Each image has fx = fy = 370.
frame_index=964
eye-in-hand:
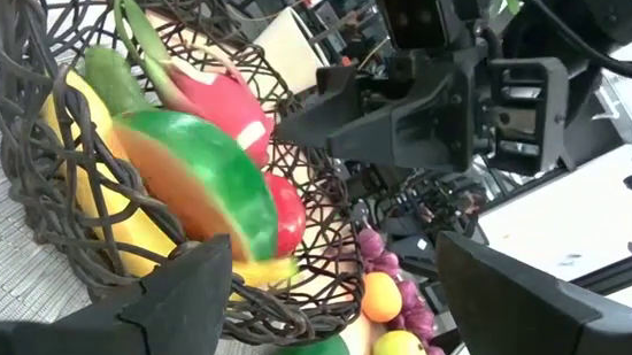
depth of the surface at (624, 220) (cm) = 418.8
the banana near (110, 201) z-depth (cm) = 13.7
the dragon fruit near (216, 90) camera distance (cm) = 29.2
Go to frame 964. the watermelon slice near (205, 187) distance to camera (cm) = 19.3
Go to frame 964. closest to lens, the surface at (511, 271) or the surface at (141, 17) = surface at (511, 271)
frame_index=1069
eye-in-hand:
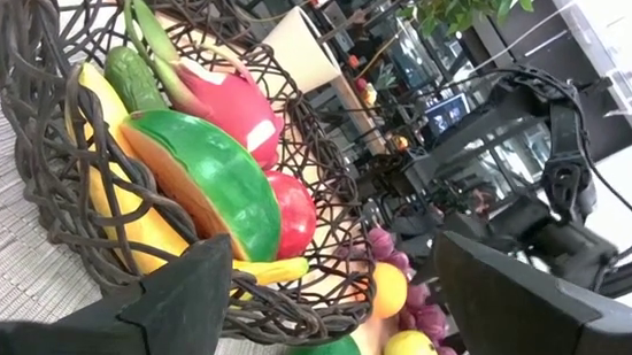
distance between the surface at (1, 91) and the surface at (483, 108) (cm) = 71.2
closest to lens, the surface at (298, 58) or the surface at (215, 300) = surface at (215, 300)
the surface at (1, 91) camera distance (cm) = 15.6
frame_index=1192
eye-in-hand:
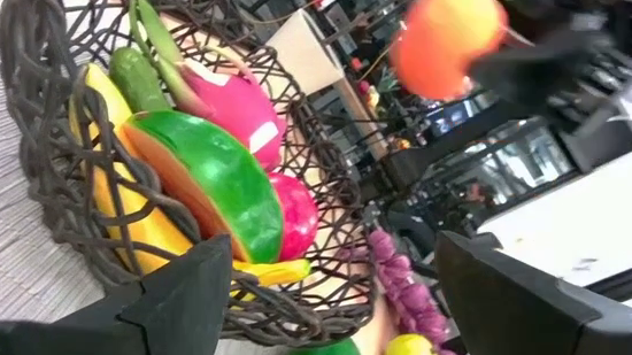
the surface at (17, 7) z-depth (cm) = 13.4
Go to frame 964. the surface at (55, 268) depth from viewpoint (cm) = 19.7
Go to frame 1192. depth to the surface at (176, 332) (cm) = 6.7
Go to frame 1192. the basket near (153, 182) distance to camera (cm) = 12.6
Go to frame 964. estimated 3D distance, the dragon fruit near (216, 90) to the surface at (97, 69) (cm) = 8.9
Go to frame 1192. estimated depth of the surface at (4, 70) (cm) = 15.4
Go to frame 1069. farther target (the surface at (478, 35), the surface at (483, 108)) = surface at (478, 35)
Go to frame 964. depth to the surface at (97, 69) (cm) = 22.3
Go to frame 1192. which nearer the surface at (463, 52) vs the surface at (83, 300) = surface at (83, 300)
